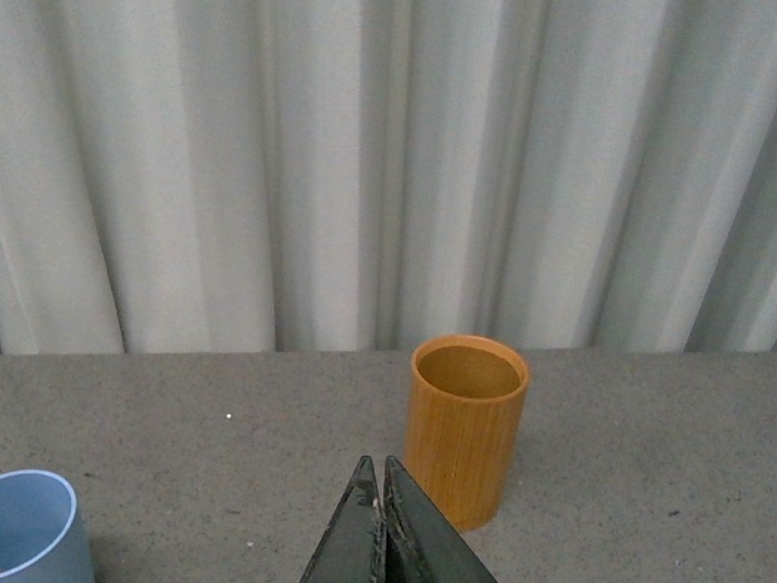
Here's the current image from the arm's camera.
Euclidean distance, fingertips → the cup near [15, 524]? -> The gap between the jaw tips and the cup near [15, 524] is about 35.2 cm.
